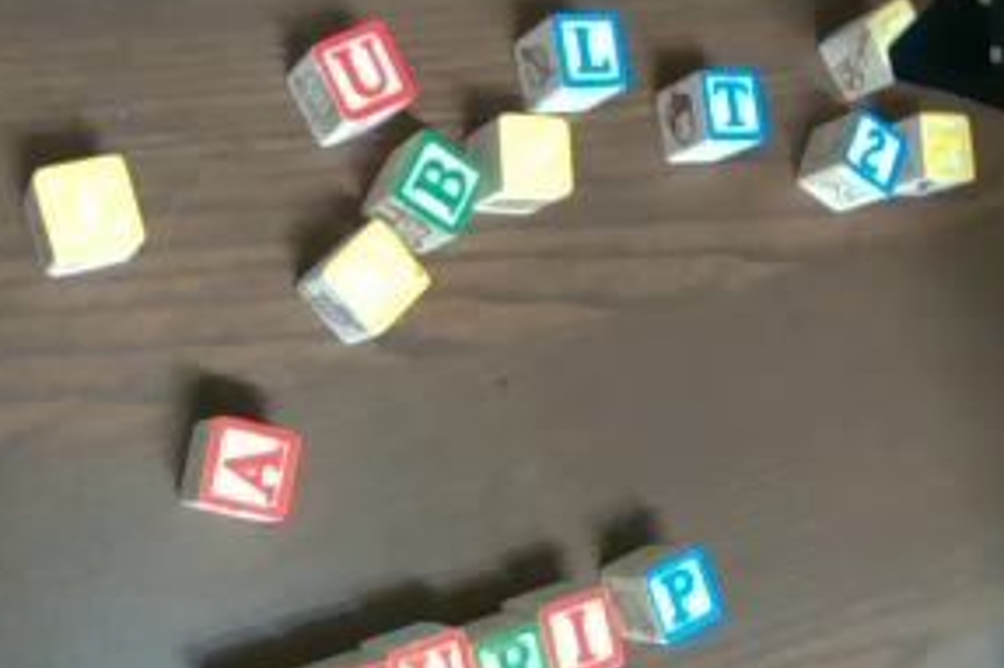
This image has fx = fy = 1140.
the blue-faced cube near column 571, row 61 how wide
1.7in

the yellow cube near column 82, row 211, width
1.3in

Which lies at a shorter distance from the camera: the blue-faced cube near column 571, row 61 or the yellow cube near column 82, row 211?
the yellow cube

